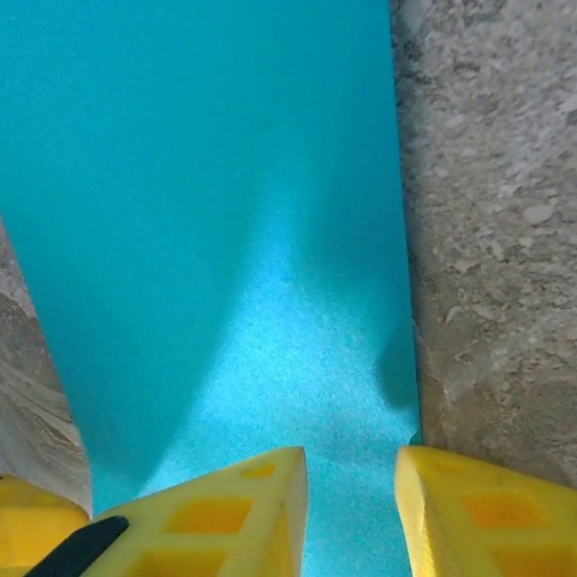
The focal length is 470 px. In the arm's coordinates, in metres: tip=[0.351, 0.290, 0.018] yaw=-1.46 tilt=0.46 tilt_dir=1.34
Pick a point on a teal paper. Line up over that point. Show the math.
Teal paper: pixel (188, 156)
Going straight down, the gripper lands at: (363, 460)
Offset right in the image ≈ -0.034 m
Offset up in the image ≈ 0.060 m
Image right, in the arm's axes = (cos(yaw), sin(yaw)) = (cos(-1.46), sin(-1.46)) = (0.111, -0.994)
Image up, in the arm's axes = (-sin(yaw), cos(yaw)) = (0.994, 0.111)
Move = offset right * image right + offset up * image up = -0.034 * (0.111, -0.994) + 0.060 * (0.994, 0.111) = (0.056, 0.040) m
Goal = tip + move = (0.351, 0.290) + (0.056, 0.040) = (0.407, 0.330) m
Distance to move = sqrt(0.056^2 + 0.040^2) = 0.069 m
Lined up before moving (within 0.02 m)? 0.069 >= 0.02, so no
